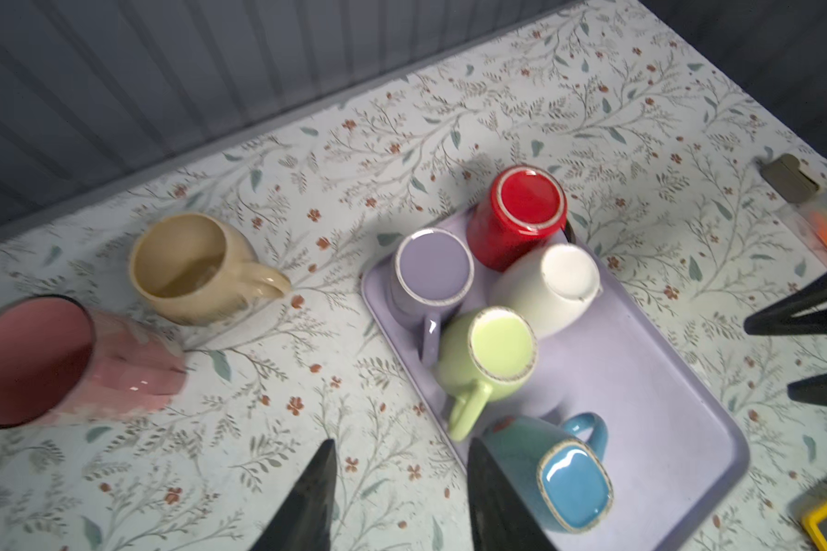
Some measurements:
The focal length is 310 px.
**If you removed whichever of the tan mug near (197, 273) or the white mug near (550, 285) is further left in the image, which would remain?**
the white mug

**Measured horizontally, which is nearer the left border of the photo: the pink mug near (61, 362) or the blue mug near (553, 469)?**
the pink mug

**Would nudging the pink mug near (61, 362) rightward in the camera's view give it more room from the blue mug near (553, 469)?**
no

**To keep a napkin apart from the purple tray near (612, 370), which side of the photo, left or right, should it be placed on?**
left

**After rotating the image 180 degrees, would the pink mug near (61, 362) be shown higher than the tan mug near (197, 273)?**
yes

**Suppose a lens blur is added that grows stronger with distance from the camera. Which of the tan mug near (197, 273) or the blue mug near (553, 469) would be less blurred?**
the blue mug

